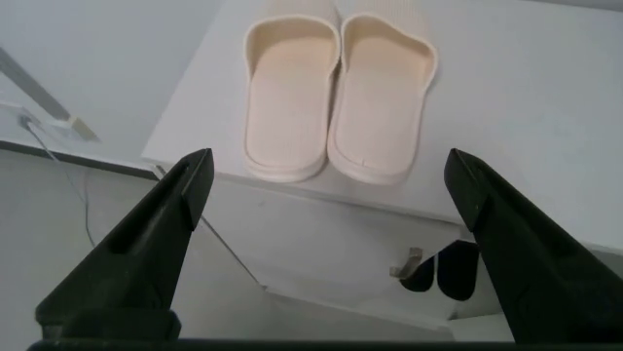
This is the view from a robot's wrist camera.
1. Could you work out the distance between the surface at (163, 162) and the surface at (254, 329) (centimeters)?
69.1 centimeters.
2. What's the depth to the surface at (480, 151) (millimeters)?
284 millimeters.
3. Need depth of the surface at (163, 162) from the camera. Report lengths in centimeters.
28.0 centimeters.
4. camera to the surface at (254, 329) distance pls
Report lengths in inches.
32.6 inches.
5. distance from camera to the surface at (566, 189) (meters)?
0.268 meters.
